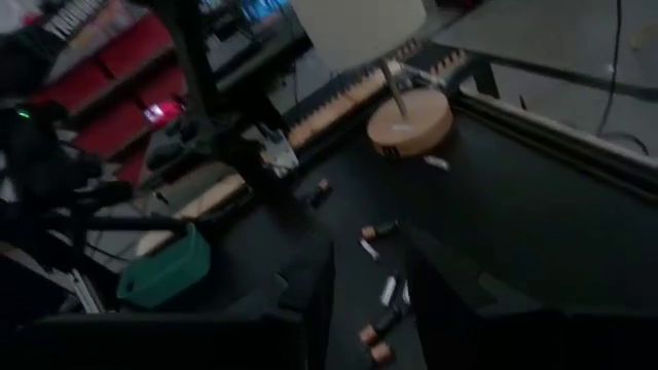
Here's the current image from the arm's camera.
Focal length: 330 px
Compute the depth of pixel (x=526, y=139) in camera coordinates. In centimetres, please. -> approximately 43.9 centimetres
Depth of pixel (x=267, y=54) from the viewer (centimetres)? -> approximately 88.1 centimetres
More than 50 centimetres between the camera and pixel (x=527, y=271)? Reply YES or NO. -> NO
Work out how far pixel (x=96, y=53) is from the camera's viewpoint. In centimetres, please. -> approximately 208.5 centimetres
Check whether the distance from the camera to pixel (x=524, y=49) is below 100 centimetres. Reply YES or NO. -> NO
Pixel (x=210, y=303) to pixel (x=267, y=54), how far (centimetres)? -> approximately 64.4 centimetres
